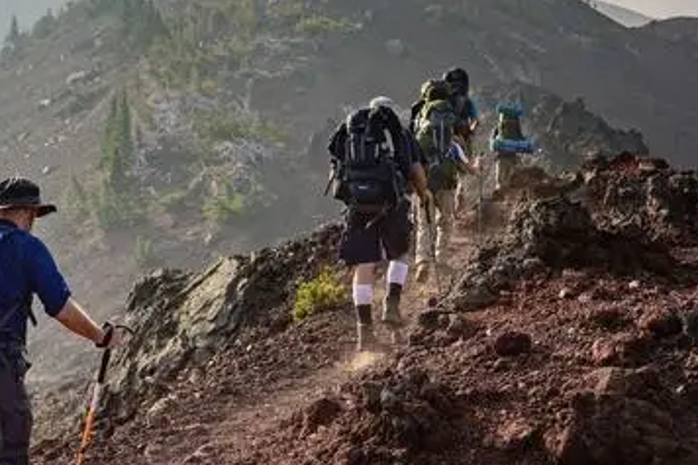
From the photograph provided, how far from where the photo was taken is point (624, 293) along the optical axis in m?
6.15

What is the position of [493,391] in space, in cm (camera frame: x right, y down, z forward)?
(79, 87, 506)

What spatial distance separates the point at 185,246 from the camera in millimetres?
38137

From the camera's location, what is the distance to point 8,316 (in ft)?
15.9

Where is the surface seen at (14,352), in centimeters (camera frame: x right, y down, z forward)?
(-184, 66, 492)

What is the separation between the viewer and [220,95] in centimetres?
5027

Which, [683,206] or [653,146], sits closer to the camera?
[683,206]

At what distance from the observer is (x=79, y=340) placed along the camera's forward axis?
106ft

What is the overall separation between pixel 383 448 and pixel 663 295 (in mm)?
2382

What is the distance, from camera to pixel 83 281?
123 feet

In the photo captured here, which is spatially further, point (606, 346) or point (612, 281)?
point (612, 281)

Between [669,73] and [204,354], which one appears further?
[669,73]

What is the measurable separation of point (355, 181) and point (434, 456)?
3301 mm

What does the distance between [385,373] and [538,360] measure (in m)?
0.90

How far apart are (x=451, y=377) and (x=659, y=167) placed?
447 cm

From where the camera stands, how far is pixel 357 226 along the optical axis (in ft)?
25.1

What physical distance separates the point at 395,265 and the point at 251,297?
298cm

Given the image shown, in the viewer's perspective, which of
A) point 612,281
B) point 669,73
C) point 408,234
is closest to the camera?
point 612,281

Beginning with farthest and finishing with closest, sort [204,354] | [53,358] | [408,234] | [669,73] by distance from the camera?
[669,73], [53,358], [204,354], [408,234]

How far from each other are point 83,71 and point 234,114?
16543mm

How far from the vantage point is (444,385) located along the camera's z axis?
5.06 m

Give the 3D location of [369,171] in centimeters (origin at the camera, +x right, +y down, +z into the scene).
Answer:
(16, -50, 746)

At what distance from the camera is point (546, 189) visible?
444 inches
